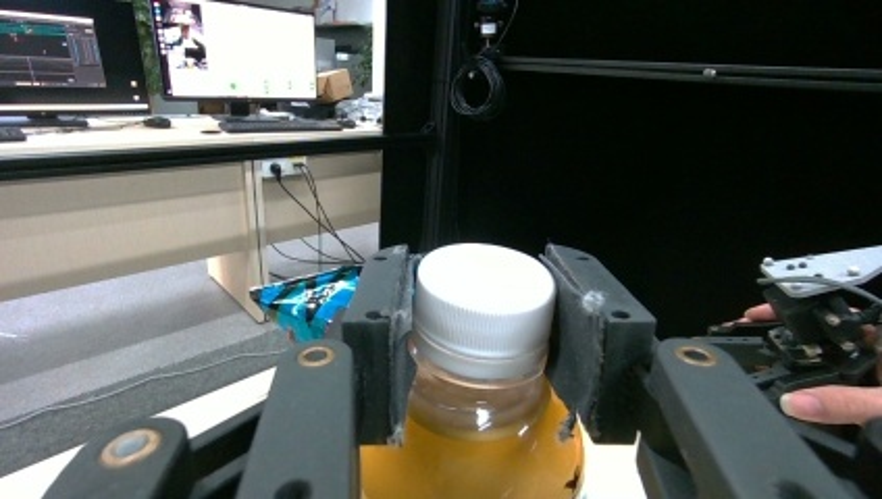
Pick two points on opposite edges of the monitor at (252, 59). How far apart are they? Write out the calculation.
True size ≈ 57.8 cm
Edge pixels: (161, 59), (315, 59)
Size in pixels = 315 − 161 = 154 px
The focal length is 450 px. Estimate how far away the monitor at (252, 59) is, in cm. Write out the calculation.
Distance from the camera = focal length × true size ÷ size in pixels = 450 × 57.8 ÷ 154 = 168.9 cm
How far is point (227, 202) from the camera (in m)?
1.566
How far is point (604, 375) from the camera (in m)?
0.075
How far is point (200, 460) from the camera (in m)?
0.062
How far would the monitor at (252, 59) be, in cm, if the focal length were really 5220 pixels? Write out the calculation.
Distance from the camera = focal length × true size ÷ size in pixels = 5220 × 57.8 ÷ 154 = 1959.2 cm
